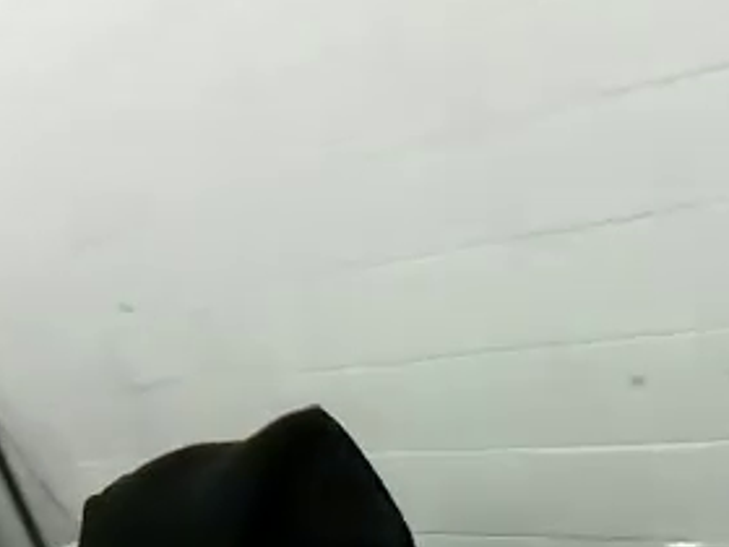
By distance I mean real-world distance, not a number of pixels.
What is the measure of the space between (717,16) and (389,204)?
0.685 m

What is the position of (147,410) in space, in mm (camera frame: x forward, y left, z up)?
(2302, 542, -339)

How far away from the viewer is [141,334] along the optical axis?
7.214ft

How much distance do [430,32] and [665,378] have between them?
0.693 m

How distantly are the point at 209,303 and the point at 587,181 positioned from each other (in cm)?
90.8

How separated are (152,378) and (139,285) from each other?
0.815ft

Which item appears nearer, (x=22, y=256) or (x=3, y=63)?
(x=3, y=63)

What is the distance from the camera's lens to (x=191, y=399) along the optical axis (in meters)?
2.203

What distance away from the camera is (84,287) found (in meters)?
2.250

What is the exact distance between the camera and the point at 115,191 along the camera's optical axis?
2068 millimetres

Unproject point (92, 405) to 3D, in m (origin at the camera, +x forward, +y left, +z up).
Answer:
(2.424, 0.722, -0.344)

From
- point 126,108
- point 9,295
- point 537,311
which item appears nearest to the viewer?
point 537,311

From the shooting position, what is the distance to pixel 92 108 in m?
2.010

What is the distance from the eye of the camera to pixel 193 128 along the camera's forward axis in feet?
6.164

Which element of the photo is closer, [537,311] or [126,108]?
[537,311]

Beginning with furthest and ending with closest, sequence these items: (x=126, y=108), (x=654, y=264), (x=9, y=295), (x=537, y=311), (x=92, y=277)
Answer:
1. (x=9, y=295)
2. (x=92, y=277)
3. (x=126, y=108)
4. (x=537, y=311)
5. (x=654, y=264)

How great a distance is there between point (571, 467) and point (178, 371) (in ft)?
3.151

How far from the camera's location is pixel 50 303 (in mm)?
2343

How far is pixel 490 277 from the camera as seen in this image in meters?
1.658

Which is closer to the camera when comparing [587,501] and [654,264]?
[654,264]

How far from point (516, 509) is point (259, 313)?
668 mm

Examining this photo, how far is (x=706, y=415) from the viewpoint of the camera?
152.4 cm

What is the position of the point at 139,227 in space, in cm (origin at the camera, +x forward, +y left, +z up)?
(206.9, 49.8, 10.7)
